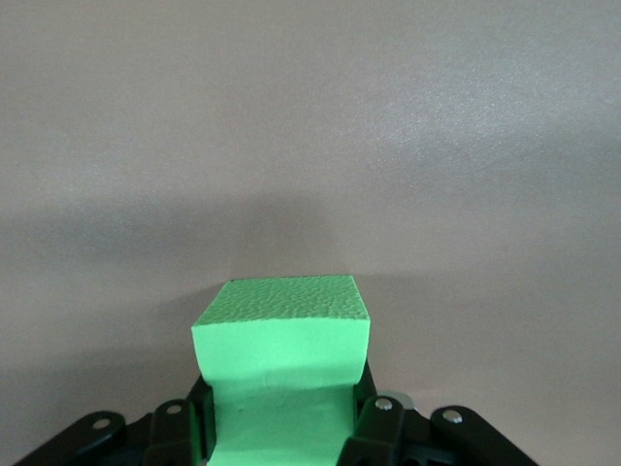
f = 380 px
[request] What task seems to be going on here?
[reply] The gripper seems to be holding or picking up a green block.
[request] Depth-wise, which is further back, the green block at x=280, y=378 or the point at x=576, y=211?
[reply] the point at x=576, y=211
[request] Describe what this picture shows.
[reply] A green block with a textured top sits between the black jaws of a gripper, in front of a plain grey surface with soft shadows.
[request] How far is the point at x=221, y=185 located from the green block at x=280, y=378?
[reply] 93 millimeters
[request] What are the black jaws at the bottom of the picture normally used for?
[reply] They are normally used for gripping and holding objects.
